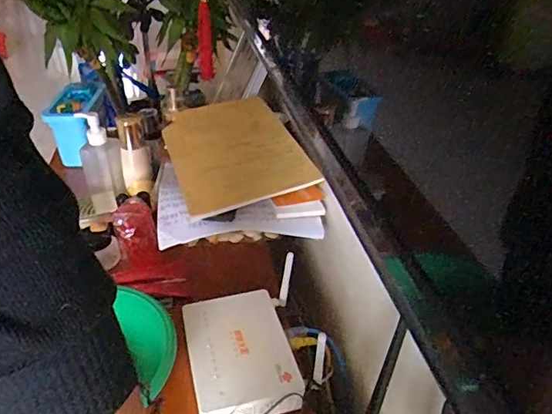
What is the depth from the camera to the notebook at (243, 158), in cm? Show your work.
Edge pixels: (187, 211), (320, 171)
Physical size parallel to the image plane ≈ 20.0 cm
Size in the image = sqrt((320 - 187)^2 + (211 - 171)^2) = 139 px
Focal length ≈ 460 px
Distance from the camera = focal length * physical size / size in the image = 460 * 20.0 / 139 = 66.2 cm
